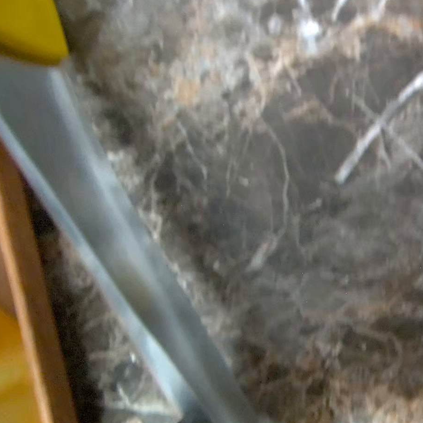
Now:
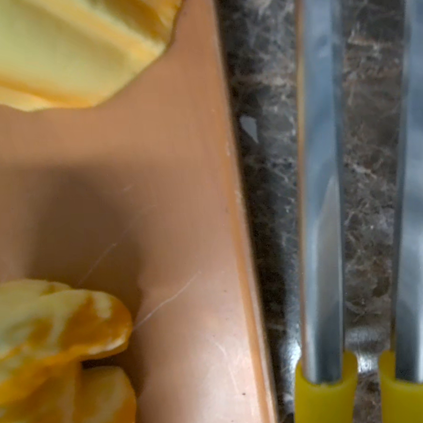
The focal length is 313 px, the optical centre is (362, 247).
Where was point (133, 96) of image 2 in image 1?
out of view
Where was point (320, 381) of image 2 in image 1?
moved
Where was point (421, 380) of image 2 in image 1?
moved
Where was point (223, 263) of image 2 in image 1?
out of view
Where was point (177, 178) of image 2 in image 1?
out of view
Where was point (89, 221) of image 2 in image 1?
out of view
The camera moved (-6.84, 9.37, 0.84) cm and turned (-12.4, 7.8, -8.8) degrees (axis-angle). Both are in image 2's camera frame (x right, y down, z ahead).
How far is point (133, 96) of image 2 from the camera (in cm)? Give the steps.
Match in image 1: out of view, so can't triangulate
Estimated depth: about 9.6 cm
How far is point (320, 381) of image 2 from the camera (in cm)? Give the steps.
Match in image 1: it moved, so can't triangulate
Estimated depth: about 7.1 cm
